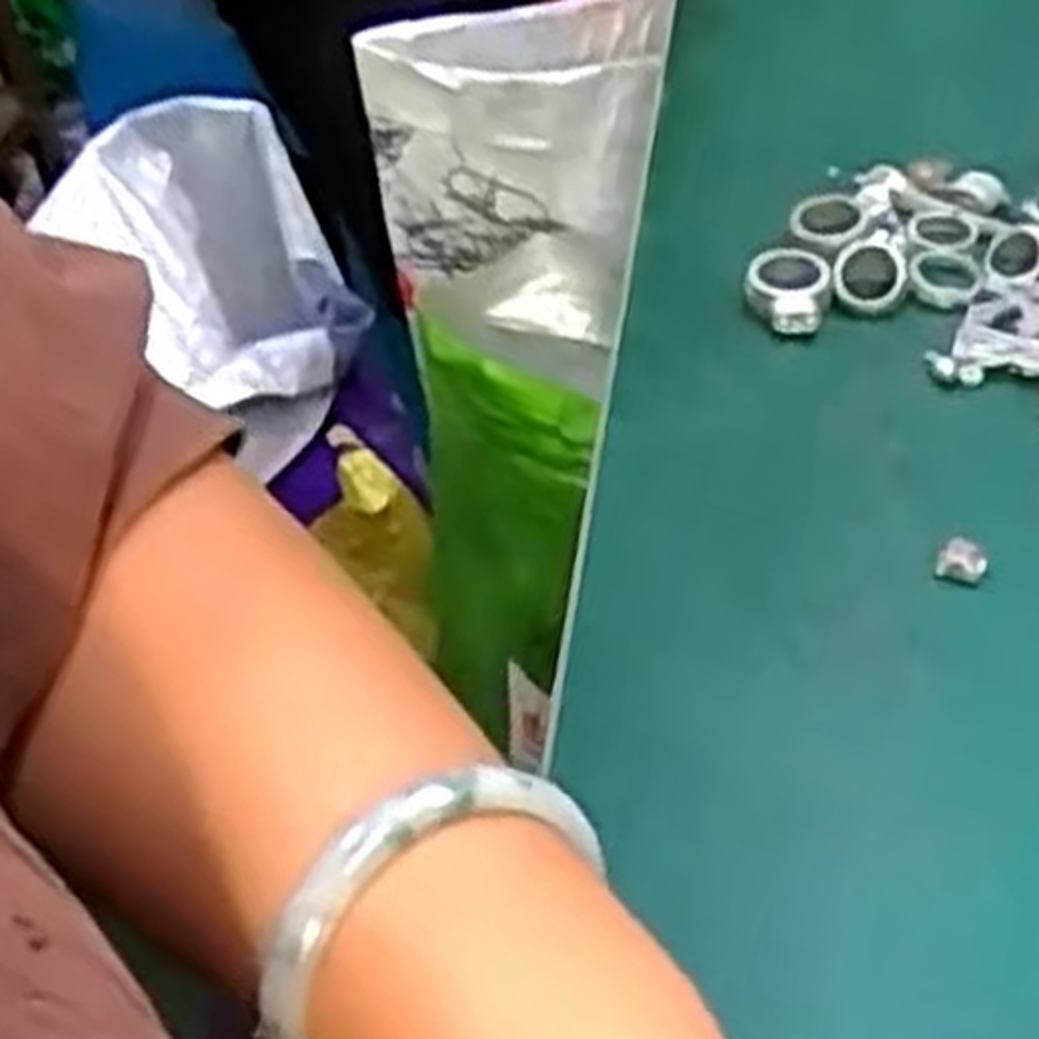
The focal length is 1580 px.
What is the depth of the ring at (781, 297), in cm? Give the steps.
Opposite edges: (786, 245), (786, 338)
Real span ≈ 2.9 cm
Span in pixels = 338 - 245 = 93 px
Distance = focal length * real span / span in pixels = 1580 * 2.9 / 93 = 49.3 cm
